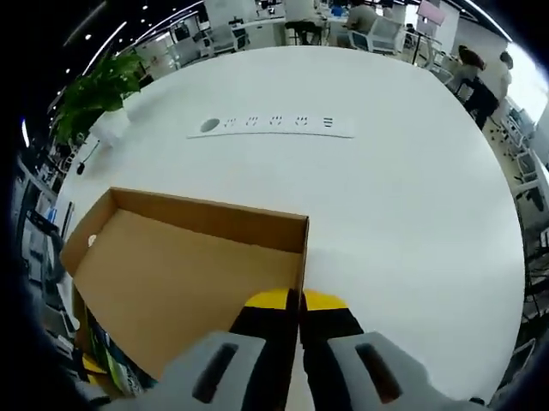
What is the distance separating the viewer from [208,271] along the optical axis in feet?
0.479

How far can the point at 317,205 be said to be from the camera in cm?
20.2

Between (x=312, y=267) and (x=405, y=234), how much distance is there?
0.114m

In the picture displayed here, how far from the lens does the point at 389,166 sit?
0.217m

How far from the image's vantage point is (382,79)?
34.3 cm

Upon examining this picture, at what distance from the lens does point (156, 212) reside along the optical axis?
16.5cm

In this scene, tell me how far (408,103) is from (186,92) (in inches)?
23.81

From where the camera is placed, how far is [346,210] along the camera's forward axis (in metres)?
0.196

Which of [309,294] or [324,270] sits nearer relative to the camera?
[309,294]

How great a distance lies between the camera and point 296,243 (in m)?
0.142

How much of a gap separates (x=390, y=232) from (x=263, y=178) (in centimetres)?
16.6

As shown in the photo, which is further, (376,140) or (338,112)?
(338,112)

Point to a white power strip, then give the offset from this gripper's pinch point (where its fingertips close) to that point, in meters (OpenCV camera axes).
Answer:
(271, 124), offset (-0.040, -0.193, 0.142)

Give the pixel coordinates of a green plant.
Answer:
(94, 94)

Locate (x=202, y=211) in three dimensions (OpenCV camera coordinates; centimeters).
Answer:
(-7.2, 0.2, 13.9)

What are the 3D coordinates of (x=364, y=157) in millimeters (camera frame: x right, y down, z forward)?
(104, -71, 226)

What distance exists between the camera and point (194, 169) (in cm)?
24.6

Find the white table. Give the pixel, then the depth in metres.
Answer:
(404, 197), 0.196 metres

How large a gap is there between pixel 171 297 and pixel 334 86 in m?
0.456

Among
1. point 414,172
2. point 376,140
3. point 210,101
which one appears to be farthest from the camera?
point 210,101
